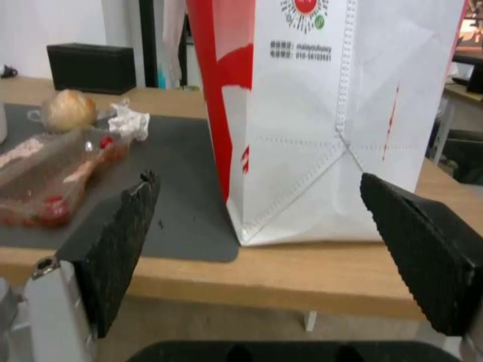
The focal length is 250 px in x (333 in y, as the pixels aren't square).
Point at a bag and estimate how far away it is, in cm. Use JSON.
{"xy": [322, 89], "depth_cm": 23.7}
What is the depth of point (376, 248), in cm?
29.9
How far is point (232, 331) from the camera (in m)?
1.067
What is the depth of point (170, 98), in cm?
75.0
